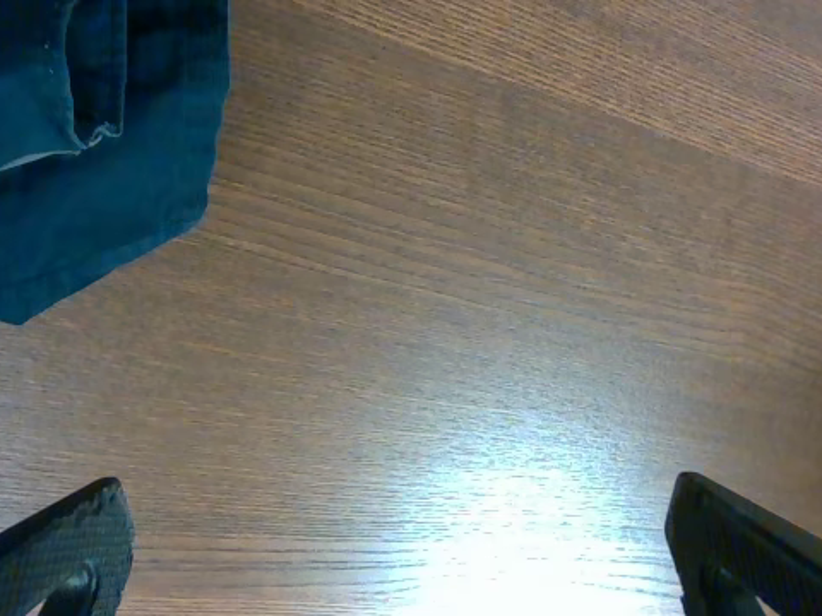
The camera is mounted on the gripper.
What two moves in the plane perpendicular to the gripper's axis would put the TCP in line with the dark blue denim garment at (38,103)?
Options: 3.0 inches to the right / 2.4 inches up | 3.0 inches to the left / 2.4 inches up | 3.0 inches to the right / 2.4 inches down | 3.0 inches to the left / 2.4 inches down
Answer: 3.0 inches to the left / 2.4 inches up
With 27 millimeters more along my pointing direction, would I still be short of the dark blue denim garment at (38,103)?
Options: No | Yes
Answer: Yes
